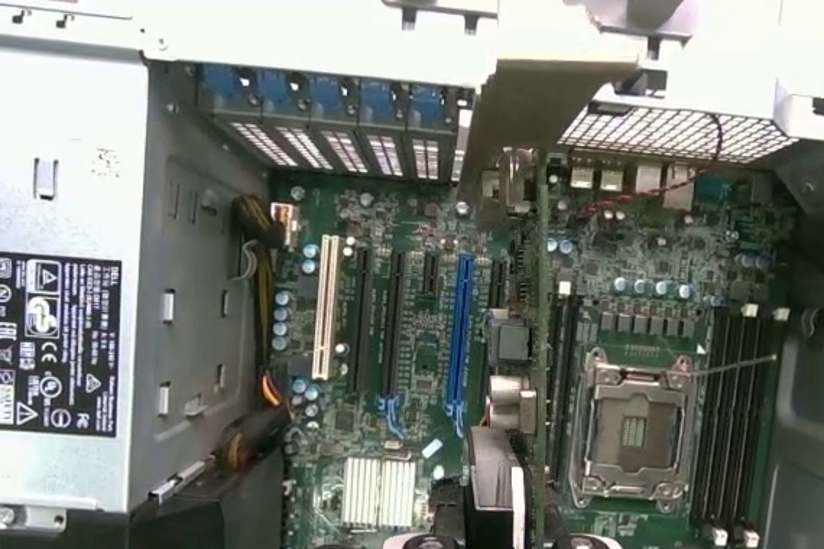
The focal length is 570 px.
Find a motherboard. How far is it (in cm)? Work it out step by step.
Pixel: (406, 322)
Edge pixels: (274, 355), (773, 363)
Size in pixels = √((773 − 274)² + (363 − 355)²) = 499 px
Physical size ≈ 31.2 cm
Depth = focal length × physical size ÷ size in pixels = 570 × 31.2 ÷ 499 = 35.6 cm
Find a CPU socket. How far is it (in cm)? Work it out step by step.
Pixel: (633, 412)
Edge pixels: (626, 497), (638, 368)
Size in pixels = √((638 − 626)² + (497 − 368)²) = 130 px
Physical size ≈ 8.3 cm
Depth = focal length × physical size ÷ size in pixels = 570 × 8.3 ÷ 130 = 36.4 cm
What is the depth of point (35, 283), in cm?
20.1
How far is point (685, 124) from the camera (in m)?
0.264
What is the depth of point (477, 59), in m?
0.198
